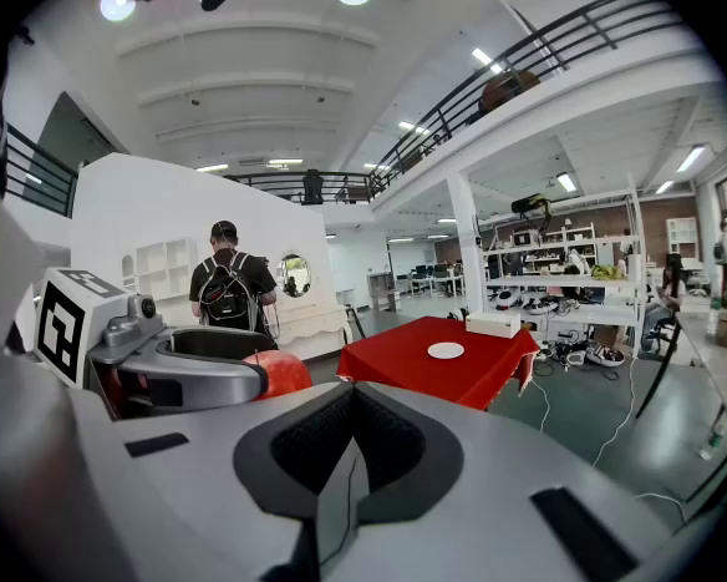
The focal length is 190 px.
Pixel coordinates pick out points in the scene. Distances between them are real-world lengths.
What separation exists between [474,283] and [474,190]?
236.0 cm

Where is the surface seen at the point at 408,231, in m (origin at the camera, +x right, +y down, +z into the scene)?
(1.602, -2.106, 6.379)

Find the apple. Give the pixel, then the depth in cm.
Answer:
(283, 373), 15.1 cm

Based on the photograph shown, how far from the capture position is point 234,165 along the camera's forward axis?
501.7 centimetres

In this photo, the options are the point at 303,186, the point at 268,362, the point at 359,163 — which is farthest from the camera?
the point at 359,163

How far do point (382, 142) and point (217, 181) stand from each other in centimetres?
598.2

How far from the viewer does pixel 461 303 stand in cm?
524.2

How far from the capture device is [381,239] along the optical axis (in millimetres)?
5897

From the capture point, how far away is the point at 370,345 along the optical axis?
3.269ft

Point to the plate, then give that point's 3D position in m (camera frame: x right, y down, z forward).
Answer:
(447,350), at (0.366, 0.259, 0.760)

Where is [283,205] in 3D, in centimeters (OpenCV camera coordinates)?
(-106.9, -115.5, 227.7)

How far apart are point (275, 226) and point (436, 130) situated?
9.945 feet

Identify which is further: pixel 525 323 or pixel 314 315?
pixel 525 323

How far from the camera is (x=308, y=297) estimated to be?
241.0 cm

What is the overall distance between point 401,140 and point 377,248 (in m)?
3.16

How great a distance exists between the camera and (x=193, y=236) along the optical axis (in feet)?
5.75

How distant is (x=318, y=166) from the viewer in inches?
253.29

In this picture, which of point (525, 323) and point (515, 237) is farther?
point (525, 323)

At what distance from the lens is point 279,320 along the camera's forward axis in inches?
79.84
